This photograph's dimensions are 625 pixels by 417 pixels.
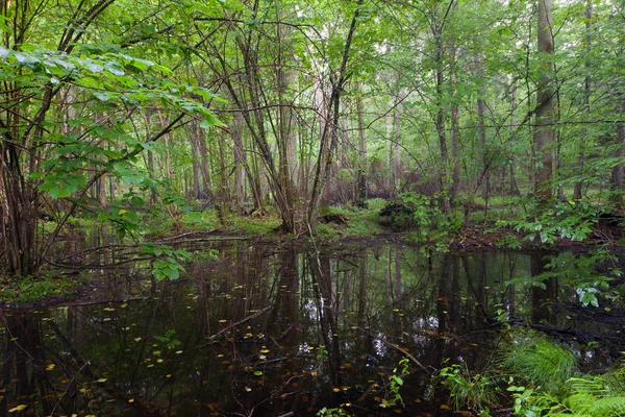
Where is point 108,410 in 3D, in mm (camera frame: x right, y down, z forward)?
(-1689, 1672, 2938)

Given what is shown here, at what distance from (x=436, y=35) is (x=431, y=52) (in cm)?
125

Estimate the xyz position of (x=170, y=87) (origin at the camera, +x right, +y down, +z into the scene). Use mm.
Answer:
(-1127, -962, 2807)

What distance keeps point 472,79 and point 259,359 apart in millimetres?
7325

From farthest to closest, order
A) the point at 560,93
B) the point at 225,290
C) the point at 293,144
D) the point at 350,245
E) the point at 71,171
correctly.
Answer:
the point at 293,144 > the point at 350,245 > the point at 560,93 > the point at 225,290 > the point at 71,171

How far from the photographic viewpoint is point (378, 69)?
27.1 feet

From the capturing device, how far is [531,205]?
5613mm

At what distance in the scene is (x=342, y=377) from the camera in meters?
3.51

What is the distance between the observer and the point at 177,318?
498cm

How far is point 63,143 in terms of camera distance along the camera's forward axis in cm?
330

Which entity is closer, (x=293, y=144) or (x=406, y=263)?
(x=406, y=263)

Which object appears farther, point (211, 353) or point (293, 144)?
point (293, 144)

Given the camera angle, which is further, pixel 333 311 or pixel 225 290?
pixel 225 290

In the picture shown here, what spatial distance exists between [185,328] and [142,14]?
5356 mm

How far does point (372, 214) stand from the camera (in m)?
14.9

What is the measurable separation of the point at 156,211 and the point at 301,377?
2.41m

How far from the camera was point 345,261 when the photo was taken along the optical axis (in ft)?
29.0

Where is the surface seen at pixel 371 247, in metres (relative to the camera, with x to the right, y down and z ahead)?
(1.79, 1.19, 10.77)

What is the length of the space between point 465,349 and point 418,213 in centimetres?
450

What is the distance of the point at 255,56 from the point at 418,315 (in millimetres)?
7186

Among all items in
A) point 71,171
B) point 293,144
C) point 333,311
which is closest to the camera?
point 71,171

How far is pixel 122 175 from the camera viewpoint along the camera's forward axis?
9.27 feet

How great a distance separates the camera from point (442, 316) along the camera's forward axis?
17.0 ft
